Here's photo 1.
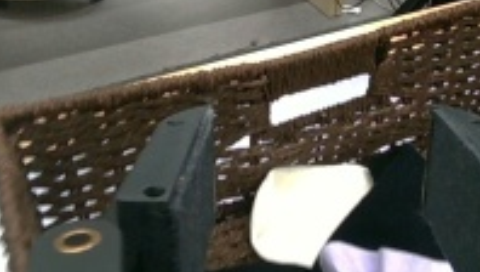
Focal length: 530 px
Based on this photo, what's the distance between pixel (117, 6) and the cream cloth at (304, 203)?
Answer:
66.9 inches
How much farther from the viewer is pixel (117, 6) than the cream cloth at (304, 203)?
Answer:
61.1 inches
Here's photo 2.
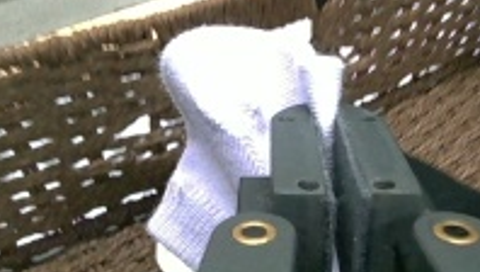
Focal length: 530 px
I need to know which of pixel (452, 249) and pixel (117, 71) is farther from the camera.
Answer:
Pixel (117, 71)
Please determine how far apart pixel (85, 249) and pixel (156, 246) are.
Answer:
1.4 inches
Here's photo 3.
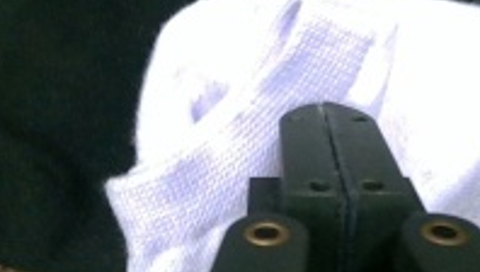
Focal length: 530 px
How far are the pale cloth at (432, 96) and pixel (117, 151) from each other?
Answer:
2.4 inches
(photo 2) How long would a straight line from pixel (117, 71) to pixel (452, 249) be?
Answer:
7.0 inches
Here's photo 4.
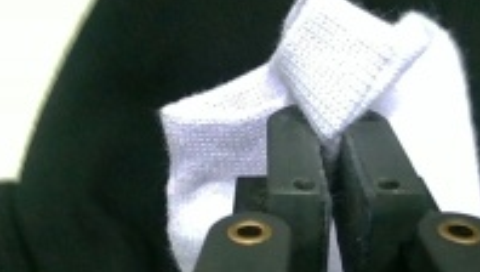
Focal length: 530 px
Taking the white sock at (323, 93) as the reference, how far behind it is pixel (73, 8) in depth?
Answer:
2.7 inches
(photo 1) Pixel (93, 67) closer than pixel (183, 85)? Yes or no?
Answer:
No
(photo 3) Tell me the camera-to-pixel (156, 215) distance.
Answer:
3.7 inches
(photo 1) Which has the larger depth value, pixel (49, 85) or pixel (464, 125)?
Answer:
Pixel (49, 85)
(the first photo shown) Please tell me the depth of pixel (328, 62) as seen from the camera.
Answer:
12.8 inches
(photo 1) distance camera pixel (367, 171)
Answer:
14.3 inches
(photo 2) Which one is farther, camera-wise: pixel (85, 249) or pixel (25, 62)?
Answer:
Pixel (85, 249)
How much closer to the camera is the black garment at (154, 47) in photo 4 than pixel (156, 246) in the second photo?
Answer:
4.6 inches
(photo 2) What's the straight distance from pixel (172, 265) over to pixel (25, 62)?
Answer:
4.2 inches
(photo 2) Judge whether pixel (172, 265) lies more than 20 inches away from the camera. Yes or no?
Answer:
No
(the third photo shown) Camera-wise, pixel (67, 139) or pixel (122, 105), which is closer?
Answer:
Pixel (122, 105)
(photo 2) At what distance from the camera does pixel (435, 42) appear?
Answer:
12.3 inches
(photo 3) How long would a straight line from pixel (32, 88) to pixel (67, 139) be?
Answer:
0.5 inches
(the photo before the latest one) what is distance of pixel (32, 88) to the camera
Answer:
4.6 inches
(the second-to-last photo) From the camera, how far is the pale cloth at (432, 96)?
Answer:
3.8 inches
